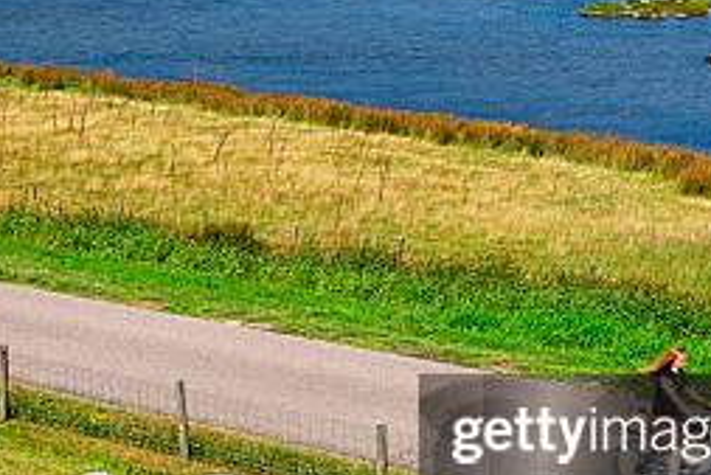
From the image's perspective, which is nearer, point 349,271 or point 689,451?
point 689,451

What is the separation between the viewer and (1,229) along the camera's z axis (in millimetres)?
44673

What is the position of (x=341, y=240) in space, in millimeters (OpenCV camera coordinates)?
(-369, 75, 42800)

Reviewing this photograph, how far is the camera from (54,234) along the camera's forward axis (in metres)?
43.7

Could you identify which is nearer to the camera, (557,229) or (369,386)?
(369,386)

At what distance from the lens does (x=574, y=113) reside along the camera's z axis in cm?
7520

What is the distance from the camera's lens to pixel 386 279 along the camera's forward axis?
129ft

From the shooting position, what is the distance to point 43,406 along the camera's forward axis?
27907 mm

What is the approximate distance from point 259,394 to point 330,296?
917 cm

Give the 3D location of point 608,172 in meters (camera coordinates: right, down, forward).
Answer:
(8.08, -2.06, 53.70)

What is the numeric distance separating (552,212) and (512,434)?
65.0 feet

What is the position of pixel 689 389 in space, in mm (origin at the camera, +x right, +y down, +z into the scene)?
(5451, 2483, 27396)

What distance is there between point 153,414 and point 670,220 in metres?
22.5

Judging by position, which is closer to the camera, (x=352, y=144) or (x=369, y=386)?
(x=369, y=386)

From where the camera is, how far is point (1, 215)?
4567cm

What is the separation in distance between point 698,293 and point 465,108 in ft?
129

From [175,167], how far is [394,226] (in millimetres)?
11140

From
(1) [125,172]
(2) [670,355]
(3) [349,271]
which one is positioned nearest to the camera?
(2) [670,355]

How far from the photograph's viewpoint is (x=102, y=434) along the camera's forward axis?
1055 inches

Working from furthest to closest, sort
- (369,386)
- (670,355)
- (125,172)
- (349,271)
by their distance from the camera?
(125,172) → (349,271) → (369,386) → (670,355)

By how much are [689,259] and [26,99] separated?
109 feet

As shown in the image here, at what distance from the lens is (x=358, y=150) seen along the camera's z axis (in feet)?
188

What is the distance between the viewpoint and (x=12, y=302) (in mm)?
35408
